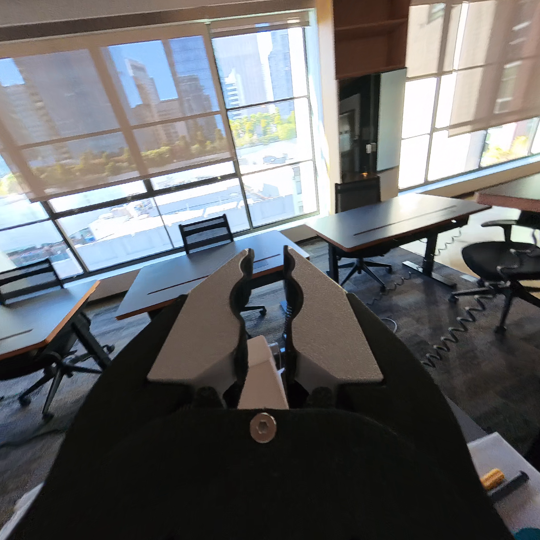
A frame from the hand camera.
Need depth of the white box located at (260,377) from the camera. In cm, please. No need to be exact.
The white box located at (260,377) sits about 64 centimeters away.
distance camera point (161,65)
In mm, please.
Estimated at 2573 millimeters.
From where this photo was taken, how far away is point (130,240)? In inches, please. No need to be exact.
About 128 inches.
